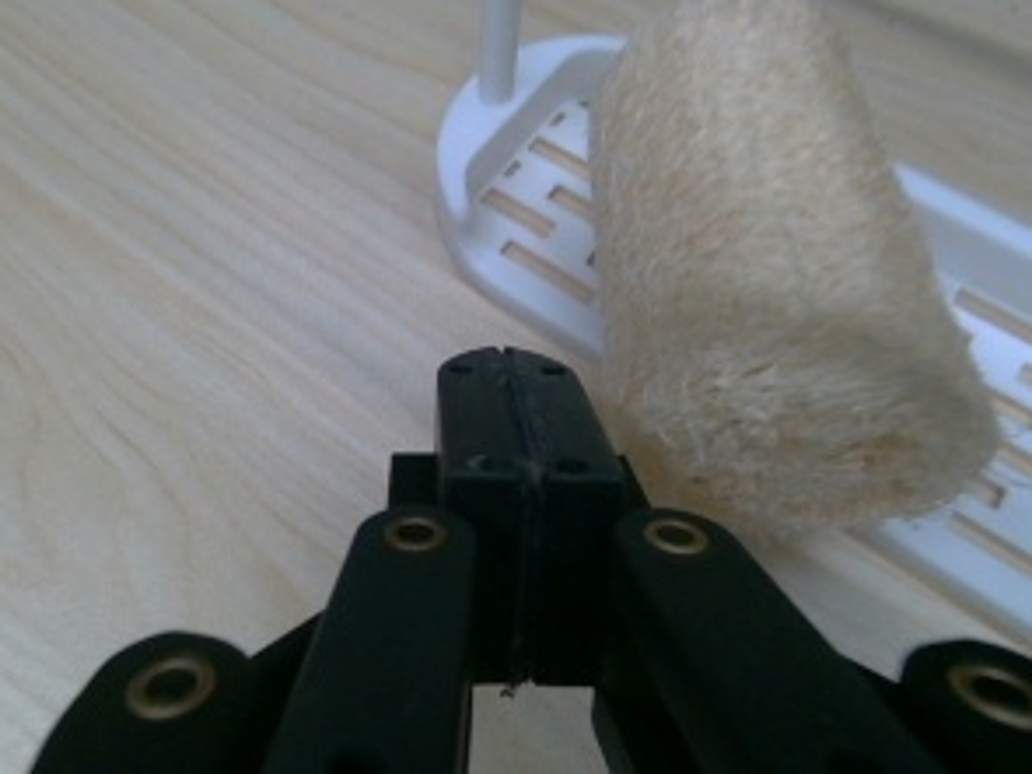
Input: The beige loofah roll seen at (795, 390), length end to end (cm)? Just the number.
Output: 8.5
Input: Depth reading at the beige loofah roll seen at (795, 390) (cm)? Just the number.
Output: 9.7
